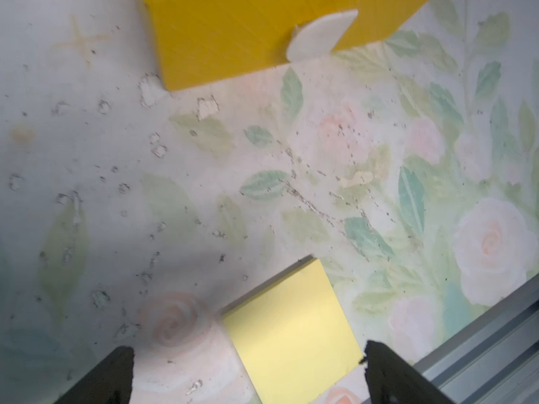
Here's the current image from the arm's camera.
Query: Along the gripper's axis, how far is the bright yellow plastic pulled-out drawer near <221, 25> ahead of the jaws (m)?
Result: 0.080
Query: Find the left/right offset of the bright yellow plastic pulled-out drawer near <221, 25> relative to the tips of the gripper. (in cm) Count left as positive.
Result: +1.3
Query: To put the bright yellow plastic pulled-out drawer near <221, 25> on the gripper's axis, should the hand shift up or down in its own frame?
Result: up
